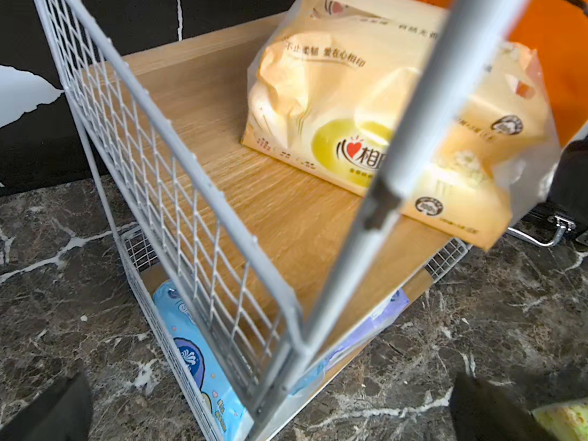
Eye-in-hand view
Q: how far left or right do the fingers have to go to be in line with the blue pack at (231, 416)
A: Left 3.6 centimetres
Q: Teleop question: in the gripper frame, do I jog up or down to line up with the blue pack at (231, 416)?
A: Down
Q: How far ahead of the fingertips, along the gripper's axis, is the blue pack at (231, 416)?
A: 11.5 centimetres
